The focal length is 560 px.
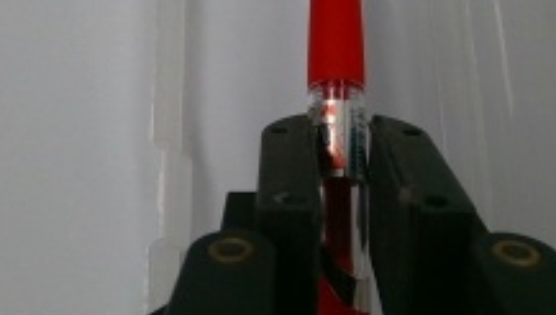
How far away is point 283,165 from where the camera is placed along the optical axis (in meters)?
0.082

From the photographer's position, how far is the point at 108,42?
15.1 cm

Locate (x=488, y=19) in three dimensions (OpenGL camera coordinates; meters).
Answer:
(0.056, 0.037, -0.146)

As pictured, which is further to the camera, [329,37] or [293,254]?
[329,37]

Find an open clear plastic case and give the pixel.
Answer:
(254, 6)

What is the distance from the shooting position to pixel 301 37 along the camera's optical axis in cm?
14.8

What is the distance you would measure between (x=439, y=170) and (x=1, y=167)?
117mm

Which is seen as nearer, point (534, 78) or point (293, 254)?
point (293, 254)

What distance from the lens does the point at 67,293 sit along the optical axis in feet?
0.458

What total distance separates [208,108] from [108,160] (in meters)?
0.029

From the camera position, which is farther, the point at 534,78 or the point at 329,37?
the point at 534,78

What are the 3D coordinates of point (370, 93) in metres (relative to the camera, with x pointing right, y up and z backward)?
(0.024, 0.017, -0.144)

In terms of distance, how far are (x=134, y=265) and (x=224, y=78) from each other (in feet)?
0.173

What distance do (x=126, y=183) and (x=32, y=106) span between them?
3.4cm

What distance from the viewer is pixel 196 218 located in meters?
0.141

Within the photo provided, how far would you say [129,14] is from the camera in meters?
0.152

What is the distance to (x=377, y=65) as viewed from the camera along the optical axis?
0.477 ft

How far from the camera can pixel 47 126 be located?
148mm
